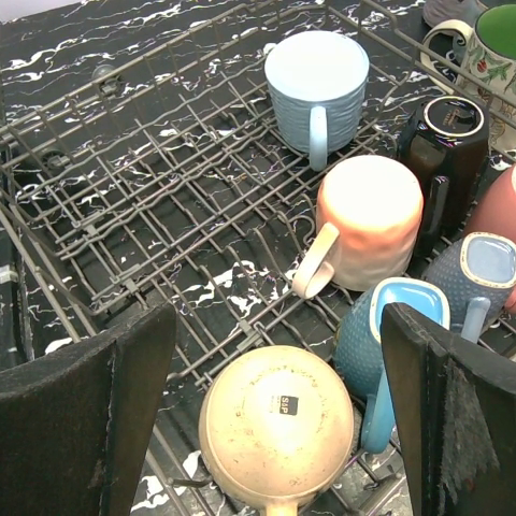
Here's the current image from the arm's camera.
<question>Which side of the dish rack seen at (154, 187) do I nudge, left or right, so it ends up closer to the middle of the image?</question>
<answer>Left</answer>
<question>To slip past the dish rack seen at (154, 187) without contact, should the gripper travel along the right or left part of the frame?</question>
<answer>Right</answer>
